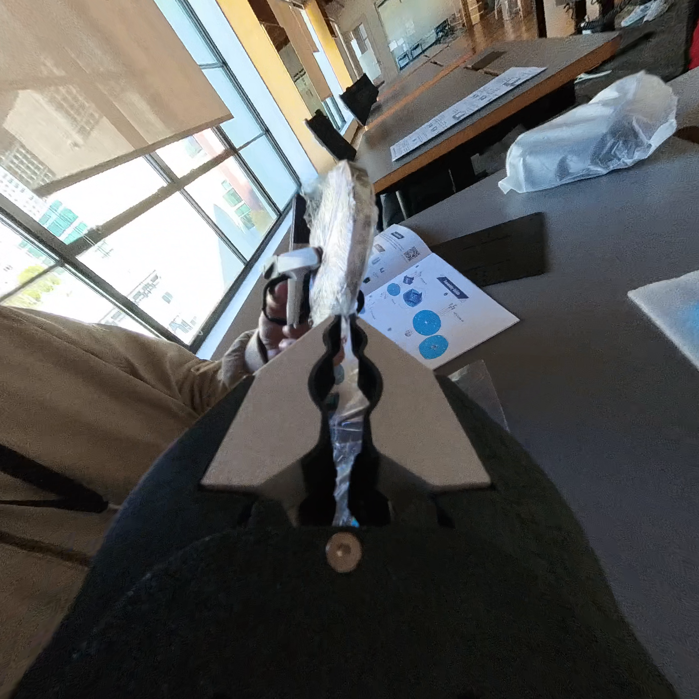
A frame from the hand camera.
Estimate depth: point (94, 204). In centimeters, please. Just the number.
181.8
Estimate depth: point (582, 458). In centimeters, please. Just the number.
19.5
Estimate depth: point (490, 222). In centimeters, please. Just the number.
43.4
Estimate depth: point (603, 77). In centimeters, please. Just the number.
231.2
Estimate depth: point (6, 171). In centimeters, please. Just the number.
133.2
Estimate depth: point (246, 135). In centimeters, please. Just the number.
368.5
